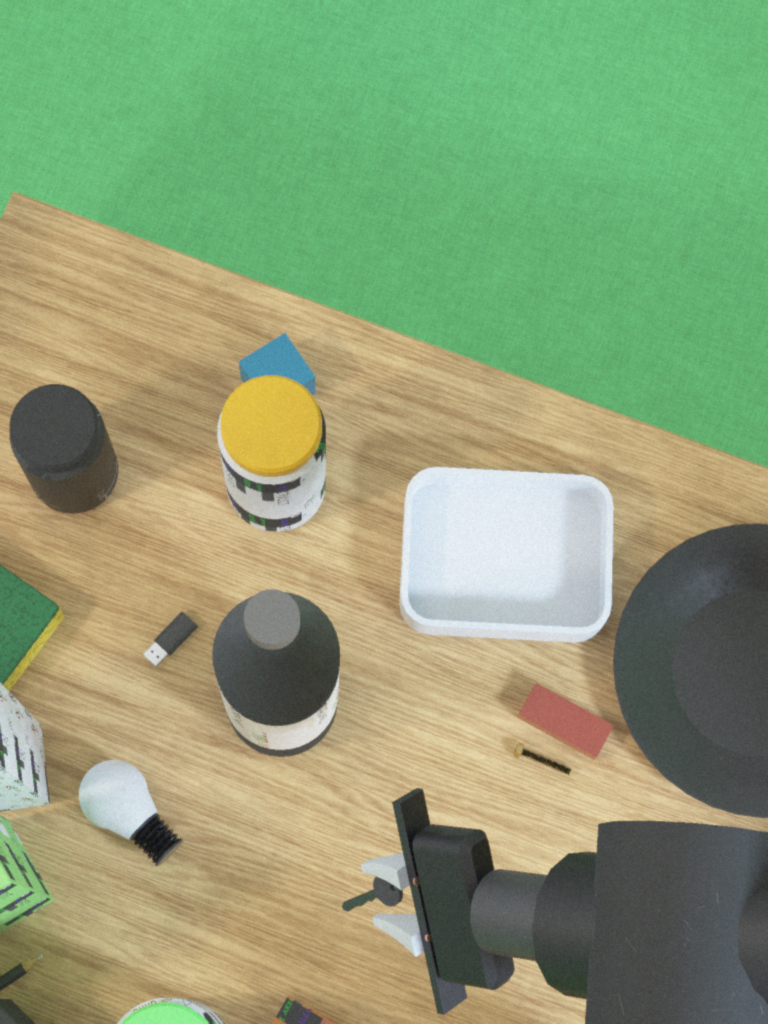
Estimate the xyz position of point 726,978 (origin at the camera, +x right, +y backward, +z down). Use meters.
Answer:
(0.163, -0.938, 0.222)

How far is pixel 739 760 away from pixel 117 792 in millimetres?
420

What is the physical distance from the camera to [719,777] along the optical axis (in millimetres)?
1334

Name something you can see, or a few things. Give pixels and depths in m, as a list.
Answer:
- jar [273, 452]: 1.234 m
- bolt [540, 759]: 1.339 m

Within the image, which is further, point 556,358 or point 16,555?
point 556,358

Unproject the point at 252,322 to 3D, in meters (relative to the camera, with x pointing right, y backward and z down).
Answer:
(-0.094, -1.416, -0.136)

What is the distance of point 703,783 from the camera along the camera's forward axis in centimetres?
132.9

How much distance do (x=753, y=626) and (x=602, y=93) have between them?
0.938 meters

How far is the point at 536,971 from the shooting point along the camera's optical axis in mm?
1311

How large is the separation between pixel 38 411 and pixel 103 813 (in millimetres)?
265

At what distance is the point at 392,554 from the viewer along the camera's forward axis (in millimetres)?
1378

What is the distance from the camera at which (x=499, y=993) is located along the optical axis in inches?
51.46

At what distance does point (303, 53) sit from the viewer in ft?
7.022

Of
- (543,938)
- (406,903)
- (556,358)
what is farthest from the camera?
(556,358)

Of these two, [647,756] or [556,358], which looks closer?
[647,756]

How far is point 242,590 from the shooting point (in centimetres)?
136.8

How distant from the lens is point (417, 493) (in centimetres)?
138.6

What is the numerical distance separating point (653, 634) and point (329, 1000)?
330mm
